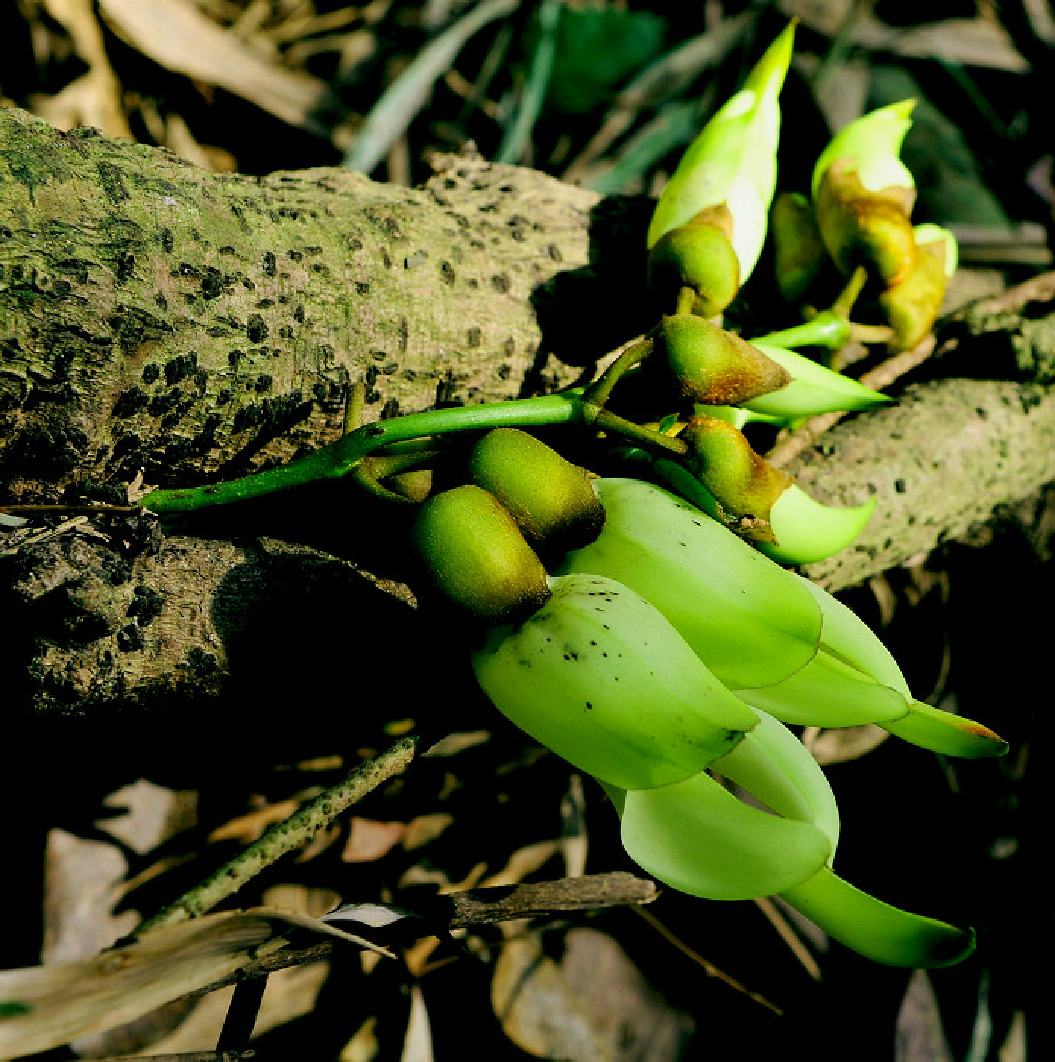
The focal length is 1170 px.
From where this photo was taken, how far away is the bunch of green blossoms at column 689, row 533? Tell me briefly. -> Depth: 14.2 centimetres.
Which of the green petal at column 609, row 684 and the spot at pixel column 509, row 339 is at the front, depth-wise? Tell me briefly. -> The green petal at column 609, row 684 is closer to the camera.
What distance separates the vine stem at column 368, row 443 from the camera? Tell me briefly. -> Around 14.1 centimetres.
need distance the spot at pixel column 509, row 339 to the green petal at column 609, row 684
Tell me briefly. -> About 7.3 centimetres, straight-line.
From where the camera stands, is the spot at pixel column 563, row 637 or the spot at pixel column 832, row 387 closer? Tell me briefly. -> The spot at pixel column 563, row 637 is in front.
